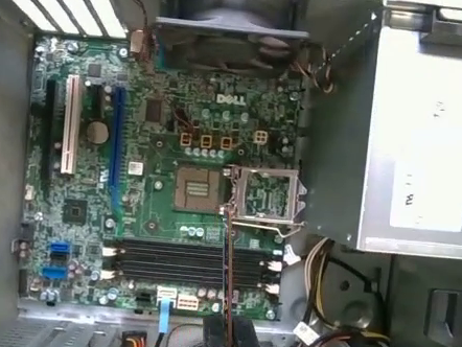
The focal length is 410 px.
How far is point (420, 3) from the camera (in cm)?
22.0
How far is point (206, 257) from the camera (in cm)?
38.2
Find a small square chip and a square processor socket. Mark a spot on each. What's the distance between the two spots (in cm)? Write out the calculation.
Small square chip: pixel (75, 206), depth ≈ 38.2 cm
Square processor socket: pixel (199, 184), depth ≈ 38.2 cm
Difference in the image plane ≈ 11.6 cm
Depth difference = 38.2 - 38.2 = 0.0 cm
Straight-line distance = √(difference in the image plane² + depth difference²) = √(11.6² + 0.0²) = 11.6 cm
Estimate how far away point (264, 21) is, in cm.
23.7
